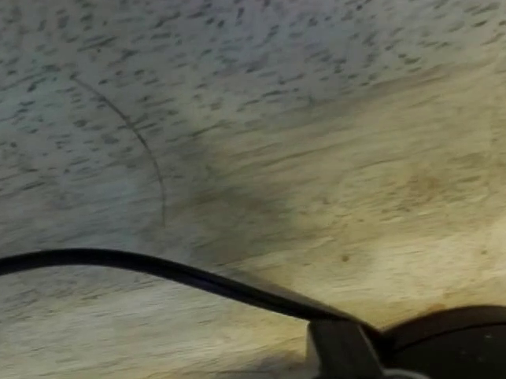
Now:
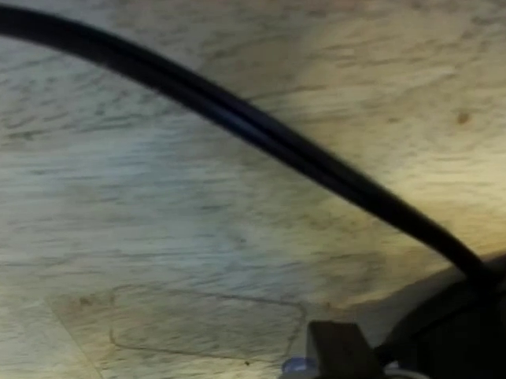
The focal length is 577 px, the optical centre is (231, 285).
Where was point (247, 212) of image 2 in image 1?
[228, 321]
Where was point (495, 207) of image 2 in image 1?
[380, 300]
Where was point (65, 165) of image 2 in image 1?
[116, 309]
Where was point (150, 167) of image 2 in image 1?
[167, 304]
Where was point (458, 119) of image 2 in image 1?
[342, 260]
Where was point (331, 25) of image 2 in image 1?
[260, 227]
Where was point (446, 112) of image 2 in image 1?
[335, 257]
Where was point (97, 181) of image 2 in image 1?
[135, 315]
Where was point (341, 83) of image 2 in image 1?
[271, 251]
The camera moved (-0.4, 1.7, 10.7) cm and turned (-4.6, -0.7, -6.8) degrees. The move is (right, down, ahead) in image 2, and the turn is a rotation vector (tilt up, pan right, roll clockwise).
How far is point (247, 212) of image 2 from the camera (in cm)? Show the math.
In image 1: (228, 321)
Lens distortion: small
With the camera's turn undone = (228, 321) rotated by (4.6, 0.7, 6.8) degrees = (234, 275)
Disparity in y = 275 - 212 = 63 px
Pixels from centre = 275 - 285 = -10 px
Depth = (focal length × move down - pixels from centre × move ahead) / disparity = (577 × 1.7 - (-10) × 10.7) / 63 = (980.9 - (-107)) / 63 = 1087.9 / 63 = 17.3 cm
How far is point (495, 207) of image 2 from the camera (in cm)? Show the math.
In image 1: (380, 300)
Lens distortion: small
With the camera's turn undone = (380, 300) rotated by (4.6, 0.7, 6.8) degrees = (387, 272)
Disparity in x = 387 - 495 = -108 px
Pixels from centre = 387 - 231 = 156 px
Depth = (focal length × move right - pixels from centre × move ahead) / disparity = (577 × (-0.4) - 156 × 10.7) / (-108) = (-230.8 - 1669.2) / (-108) = -1900 / (-108) = 17.6 cm
